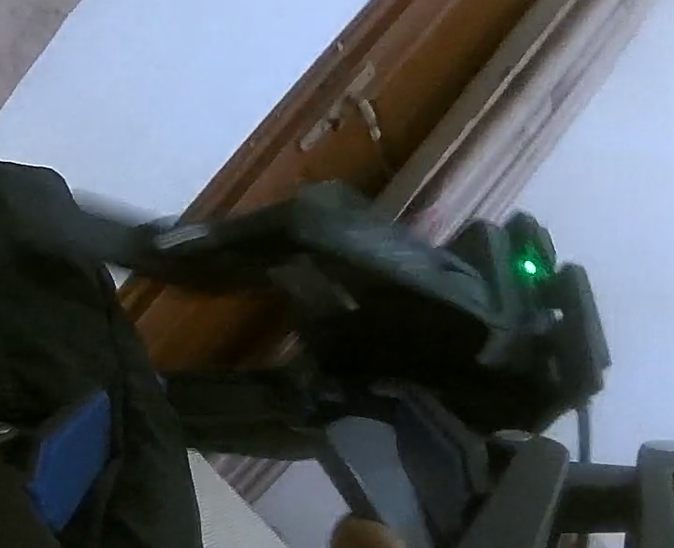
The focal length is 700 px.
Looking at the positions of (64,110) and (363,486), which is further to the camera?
(64,110)

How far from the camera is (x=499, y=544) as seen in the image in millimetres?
75

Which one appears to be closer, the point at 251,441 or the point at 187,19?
the point at 251,441

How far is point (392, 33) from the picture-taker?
1.094 metres

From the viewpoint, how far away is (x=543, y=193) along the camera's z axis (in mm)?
1790

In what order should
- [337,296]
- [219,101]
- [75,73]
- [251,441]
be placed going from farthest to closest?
1. [219,101]
2. [75,73]
3. [251,441]
4. [337,296]

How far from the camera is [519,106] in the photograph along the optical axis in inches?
57.34

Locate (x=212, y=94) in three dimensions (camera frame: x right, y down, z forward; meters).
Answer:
(-0.160, -0.234, 0.887)

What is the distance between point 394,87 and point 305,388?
40.45 inches

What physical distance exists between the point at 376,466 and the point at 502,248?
0.098m

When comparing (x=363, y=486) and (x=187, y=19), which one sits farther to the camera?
(x=187, y=19)

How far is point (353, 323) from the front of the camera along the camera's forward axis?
0.776 ft

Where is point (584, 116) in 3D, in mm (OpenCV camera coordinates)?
(681, -418, 1791)

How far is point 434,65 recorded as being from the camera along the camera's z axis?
1.282 meters

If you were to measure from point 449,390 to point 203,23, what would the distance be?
0.655 m

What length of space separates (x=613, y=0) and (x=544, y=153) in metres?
0.442

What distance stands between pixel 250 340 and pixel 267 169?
1.442 ft

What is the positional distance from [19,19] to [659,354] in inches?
64.23

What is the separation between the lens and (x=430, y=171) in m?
1.416

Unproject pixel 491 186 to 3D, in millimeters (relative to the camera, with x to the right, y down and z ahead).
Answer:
(355, -197, 1572)

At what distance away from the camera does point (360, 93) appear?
1.140 metres

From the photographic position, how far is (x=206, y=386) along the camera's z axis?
266 mm

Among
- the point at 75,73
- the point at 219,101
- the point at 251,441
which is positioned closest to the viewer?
the point at 251,441
